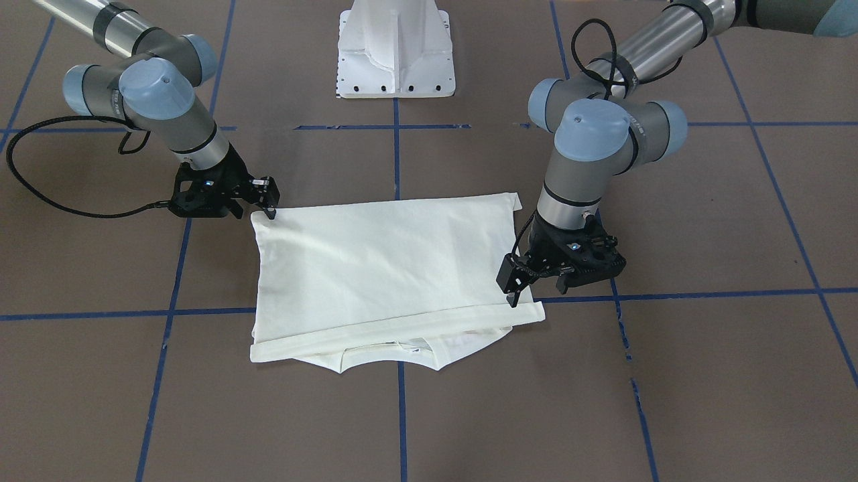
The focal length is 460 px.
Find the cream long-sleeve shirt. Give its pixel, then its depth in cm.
(342, 288), 82.9 cm
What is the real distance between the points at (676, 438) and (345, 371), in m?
0.56
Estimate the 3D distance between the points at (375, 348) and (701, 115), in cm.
89.8
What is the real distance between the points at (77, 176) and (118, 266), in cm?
23.2
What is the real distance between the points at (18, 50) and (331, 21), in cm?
69.4
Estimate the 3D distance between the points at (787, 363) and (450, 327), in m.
0.60
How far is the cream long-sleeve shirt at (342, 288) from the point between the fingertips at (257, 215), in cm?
21.7
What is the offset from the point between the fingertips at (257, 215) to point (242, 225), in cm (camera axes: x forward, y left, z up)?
1.2, 3.3, -1.8
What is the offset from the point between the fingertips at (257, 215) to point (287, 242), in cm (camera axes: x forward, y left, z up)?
-1.9, -6.3, -5.1
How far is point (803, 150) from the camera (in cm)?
102.4
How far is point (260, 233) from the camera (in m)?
0.85
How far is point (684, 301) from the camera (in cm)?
85.6
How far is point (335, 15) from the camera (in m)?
1.13
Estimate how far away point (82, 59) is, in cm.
103.9
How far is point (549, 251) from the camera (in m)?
0.63
